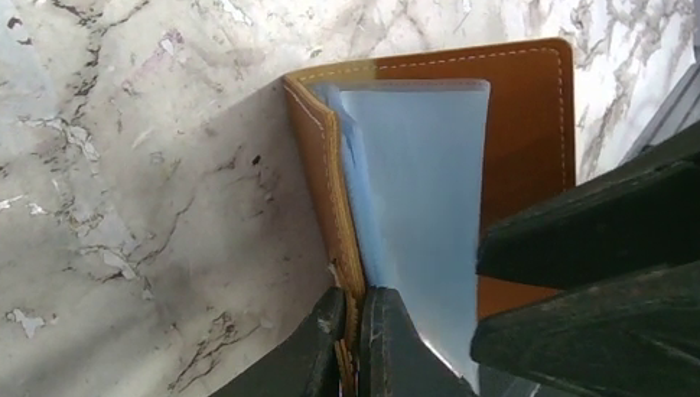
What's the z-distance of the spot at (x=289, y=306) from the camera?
About 20.6 centimeters.
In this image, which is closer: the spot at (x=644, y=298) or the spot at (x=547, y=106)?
It's the spot at (x=644, y=298).
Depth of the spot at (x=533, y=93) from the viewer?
I'd estimate 18.2 centimeters.
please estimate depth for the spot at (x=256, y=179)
Somewhere near 19.0 centimeters.
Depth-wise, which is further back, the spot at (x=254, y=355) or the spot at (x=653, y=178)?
The spot at (x=254, y=355), I'd say.
